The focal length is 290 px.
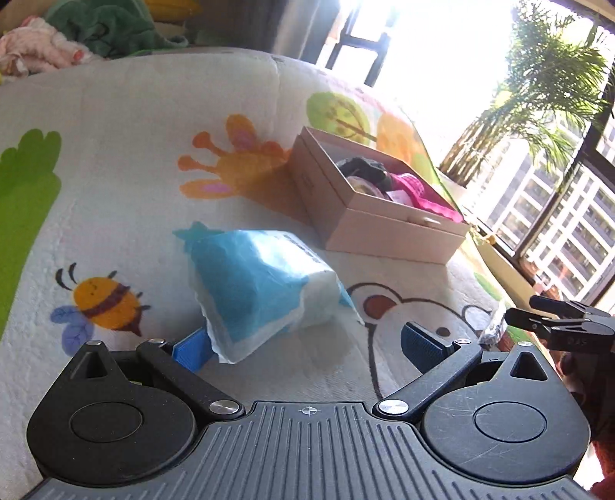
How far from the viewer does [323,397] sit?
0.16m

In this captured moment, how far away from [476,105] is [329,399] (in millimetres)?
2060

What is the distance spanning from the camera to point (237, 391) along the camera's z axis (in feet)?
0.49

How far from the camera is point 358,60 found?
8.228 ft

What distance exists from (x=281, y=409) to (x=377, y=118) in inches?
25.10

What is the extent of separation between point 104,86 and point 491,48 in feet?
7.54

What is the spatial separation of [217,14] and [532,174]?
2109 mm

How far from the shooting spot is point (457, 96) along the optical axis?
188.5 centimetres

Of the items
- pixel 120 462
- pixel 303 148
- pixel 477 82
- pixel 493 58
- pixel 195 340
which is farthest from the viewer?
pixel 477 82

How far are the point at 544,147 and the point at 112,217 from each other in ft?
6.72

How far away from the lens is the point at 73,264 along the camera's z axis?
160 millimetres

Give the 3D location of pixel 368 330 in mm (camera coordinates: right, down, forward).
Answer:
(48, 62, 225)

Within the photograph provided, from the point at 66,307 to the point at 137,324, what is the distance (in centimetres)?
5.4

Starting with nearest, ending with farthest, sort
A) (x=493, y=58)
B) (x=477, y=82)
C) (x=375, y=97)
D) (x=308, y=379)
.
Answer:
(x=308, y=379), (x=375, y=97), (x=493, y=58), (x=477, y=82)

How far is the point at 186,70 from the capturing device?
32.7 cm

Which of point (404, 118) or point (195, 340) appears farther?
point (404, 118)

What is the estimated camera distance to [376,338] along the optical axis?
222mm

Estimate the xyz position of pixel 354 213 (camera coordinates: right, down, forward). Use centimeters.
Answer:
(4.3, -3.9, 26.8)

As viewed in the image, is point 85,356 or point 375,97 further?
point 375,97

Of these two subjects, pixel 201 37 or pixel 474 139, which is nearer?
pixel 201 37

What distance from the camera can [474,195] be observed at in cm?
193.5

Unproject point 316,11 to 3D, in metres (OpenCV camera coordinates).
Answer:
(0.023, -0.704, 0.615)

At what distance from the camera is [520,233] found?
168.7cm
